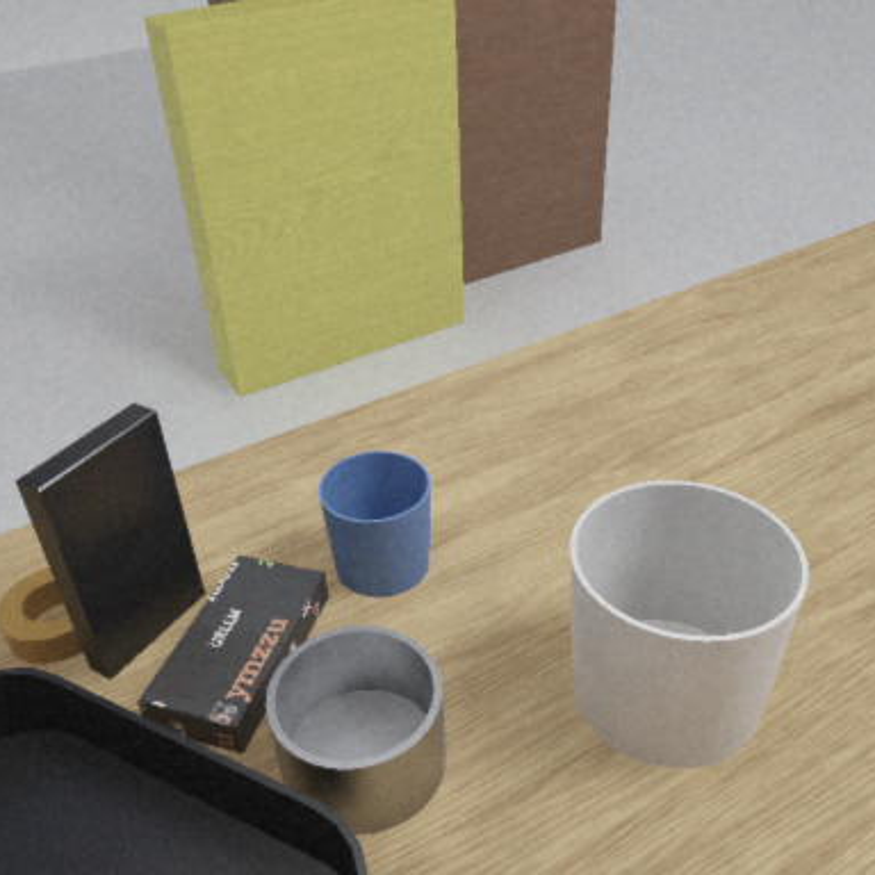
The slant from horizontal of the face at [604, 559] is 87 degrees.
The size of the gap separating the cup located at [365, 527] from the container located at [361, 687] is 6.4 cm.
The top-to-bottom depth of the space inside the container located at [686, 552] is 9.2 cm.
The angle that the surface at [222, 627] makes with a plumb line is 90 degrees.
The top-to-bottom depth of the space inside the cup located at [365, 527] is 5.6 cm.
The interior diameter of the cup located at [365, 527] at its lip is 6.1 cm.
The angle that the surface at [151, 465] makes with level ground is 90 degrees.
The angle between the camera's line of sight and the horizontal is 36 degrees.
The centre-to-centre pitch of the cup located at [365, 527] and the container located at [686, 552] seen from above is 17.9 cm.
